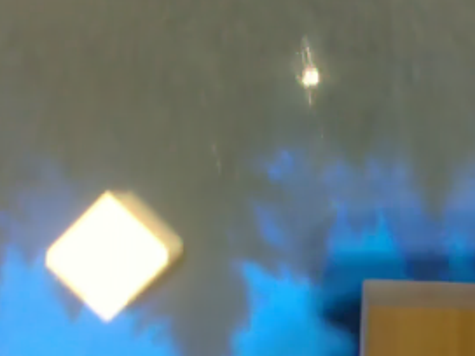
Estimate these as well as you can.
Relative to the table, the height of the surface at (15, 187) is 0.0 centimeters.
